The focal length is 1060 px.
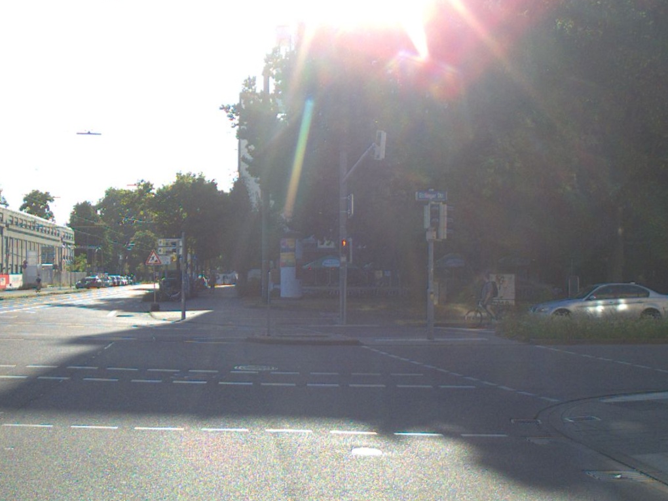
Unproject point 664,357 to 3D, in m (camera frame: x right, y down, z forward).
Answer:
(6.47, 2.01, 21.21)

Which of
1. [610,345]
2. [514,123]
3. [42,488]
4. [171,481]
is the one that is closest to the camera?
[42,488]

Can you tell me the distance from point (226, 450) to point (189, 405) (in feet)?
11.5

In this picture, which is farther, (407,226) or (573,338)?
(407,226)

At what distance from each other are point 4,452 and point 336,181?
1453 inches

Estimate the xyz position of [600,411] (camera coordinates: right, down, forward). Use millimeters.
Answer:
(3246, 1882, 13119)

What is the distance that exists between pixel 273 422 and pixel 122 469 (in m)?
3.27

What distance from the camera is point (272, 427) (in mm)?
11584

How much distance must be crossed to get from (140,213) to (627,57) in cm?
4424

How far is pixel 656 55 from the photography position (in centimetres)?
4302

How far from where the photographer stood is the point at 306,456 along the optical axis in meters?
9.56

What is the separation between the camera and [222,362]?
19.6 m

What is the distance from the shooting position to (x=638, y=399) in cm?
1450

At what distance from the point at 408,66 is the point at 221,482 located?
3867cm

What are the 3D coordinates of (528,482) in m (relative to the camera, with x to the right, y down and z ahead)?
(1.58, 1.81, 8.70)

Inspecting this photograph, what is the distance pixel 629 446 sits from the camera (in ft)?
35.2

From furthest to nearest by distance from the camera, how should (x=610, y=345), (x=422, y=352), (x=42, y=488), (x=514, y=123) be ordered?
(x=514, y=123), (x=610, y=345), (x=422, y=352), (x=42, y=488)

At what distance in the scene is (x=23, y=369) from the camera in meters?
17.2

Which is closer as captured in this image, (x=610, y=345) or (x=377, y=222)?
(x=610, y=345)

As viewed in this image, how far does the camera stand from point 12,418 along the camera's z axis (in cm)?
1150

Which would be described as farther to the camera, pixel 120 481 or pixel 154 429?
pixel 154 429

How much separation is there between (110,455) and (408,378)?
28.7 feet

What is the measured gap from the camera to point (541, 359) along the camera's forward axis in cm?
2065
